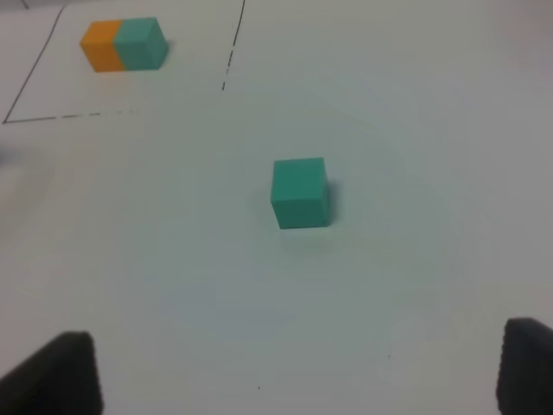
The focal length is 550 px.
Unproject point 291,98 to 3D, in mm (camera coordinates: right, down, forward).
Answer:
(15, -106, 538)

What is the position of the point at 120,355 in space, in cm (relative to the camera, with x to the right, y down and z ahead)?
(-11.0, 10.4, 38.7)

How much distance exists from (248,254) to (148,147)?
0.171 metres

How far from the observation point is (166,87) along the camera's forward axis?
584 millimetres

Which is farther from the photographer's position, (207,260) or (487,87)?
(487,87)

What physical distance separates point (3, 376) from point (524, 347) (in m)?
0.385

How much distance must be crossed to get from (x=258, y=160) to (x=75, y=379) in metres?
0.392

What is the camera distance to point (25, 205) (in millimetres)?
503

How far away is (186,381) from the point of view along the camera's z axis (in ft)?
1.198

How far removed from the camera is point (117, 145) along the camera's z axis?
1.760 feet

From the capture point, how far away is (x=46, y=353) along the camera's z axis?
0.103 meters

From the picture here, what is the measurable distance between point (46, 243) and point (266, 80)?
0.863 feet

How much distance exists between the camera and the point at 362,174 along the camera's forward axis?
45.9cm

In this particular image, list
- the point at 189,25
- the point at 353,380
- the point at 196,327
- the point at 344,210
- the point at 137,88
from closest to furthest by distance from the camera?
the point at 353,380 → the point at 196,327 → the point at 344,210 → the point at 137,88 → the point at 189,25

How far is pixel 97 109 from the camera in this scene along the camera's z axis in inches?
22.75

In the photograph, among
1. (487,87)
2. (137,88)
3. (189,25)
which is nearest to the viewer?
(487,87)

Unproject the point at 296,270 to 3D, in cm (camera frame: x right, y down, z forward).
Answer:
(1.5, 4.7, 40.7)

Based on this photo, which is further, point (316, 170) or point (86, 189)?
point (86, 189)

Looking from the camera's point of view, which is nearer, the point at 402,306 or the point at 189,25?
the point at 402,306

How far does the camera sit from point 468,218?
412 mm

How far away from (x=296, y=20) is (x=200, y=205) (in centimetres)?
27.5

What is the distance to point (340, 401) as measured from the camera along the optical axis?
0.340 meters

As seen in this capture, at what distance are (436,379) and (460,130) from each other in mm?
224
